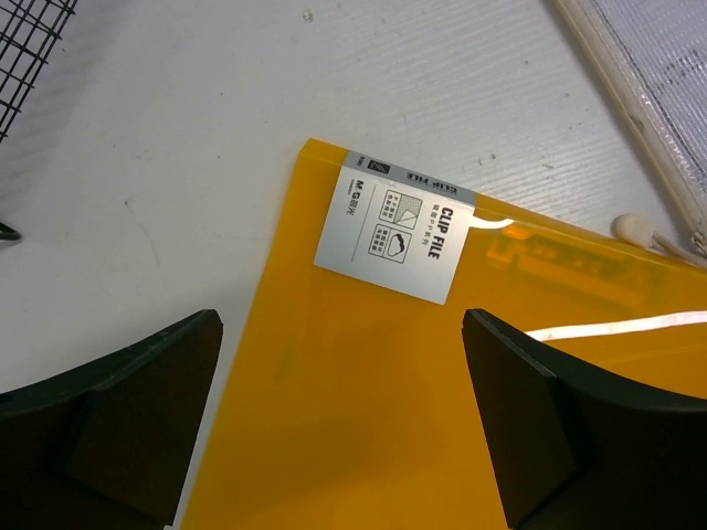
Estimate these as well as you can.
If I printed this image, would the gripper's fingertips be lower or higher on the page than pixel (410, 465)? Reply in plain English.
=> In the image, the gripper's fingertips appear higher than pixel (410, 465).
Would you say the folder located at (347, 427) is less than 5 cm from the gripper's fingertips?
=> no
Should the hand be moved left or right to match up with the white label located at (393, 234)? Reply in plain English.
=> My answer: right.
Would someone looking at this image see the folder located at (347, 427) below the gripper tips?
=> Yes.
